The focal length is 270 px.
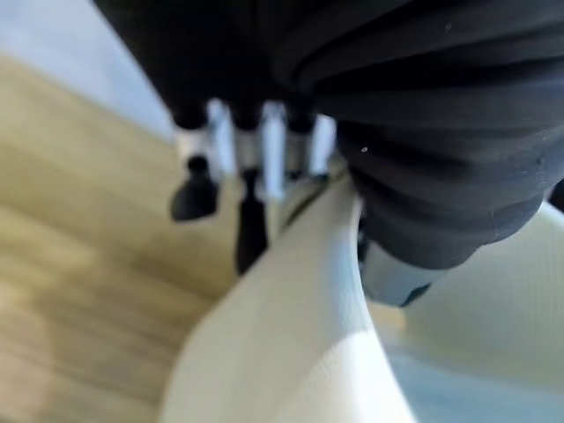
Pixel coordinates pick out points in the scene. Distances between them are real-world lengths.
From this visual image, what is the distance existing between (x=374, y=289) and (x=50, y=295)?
17.6 centimetres

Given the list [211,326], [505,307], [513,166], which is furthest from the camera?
[505,307]

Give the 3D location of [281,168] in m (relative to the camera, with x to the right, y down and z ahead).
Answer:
(-0.004, -0.031, 0.147)

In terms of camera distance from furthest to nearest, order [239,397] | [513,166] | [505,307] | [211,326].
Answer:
[505,307] → [211,326] → [239,397] → [513,166]

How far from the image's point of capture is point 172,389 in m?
0.14

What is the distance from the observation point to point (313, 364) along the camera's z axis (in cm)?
6.9

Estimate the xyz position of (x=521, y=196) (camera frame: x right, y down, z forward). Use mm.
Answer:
(54, -7, 65)

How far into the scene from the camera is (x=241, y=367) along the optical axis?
0.321 ft

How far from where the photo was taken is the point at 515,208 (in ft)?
0.23

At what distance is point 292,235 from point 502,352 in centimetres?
19.2

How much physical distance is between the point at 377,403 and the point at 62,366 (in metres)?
0.17

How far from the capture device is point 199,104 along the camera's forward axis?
3.86 inches

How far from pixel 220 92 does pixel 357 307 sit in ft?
0.26

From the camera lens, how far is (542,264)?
0.16m

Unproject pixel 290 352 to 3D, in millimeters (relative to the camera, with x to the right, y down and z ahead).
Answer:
(1, 35, 79)

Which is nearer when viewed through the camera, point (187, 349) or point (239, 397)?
point (239, 397)

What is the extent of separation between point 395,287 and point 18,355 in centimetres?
19.2

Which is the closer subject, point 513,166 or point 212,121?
point 513,166

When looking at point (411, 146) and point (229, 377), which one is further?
point (229, 377)

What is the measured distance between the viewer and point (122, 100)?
0.730 ft

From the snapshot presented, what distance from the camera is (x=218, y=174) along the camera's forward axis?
0.15m

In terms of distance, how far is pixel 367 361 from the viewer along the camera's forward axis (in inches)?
2.47

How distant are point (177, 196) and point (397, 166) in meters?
0.10
